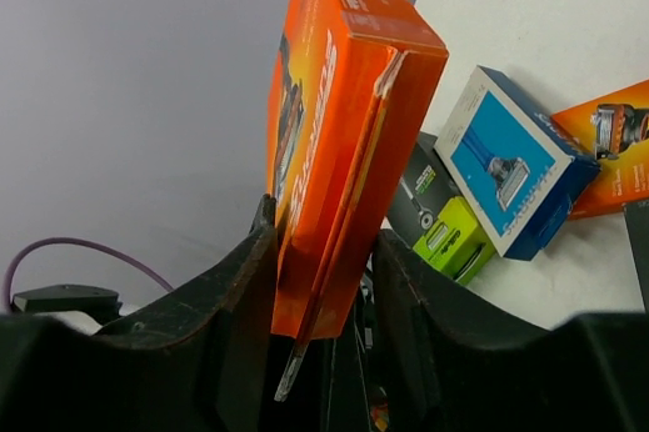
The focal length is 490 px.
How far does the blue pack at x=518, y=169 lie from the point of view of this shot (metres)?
Depth: 0.453 metres.

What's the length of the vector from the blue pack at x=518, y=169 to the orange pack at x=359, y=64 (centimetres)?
It comes to 39.1 centimetres.

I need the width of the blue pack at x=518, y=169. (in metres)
Around 0.114 metres across.

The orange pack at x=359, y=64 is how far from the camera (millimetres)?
About 102 millimetres from the camera.

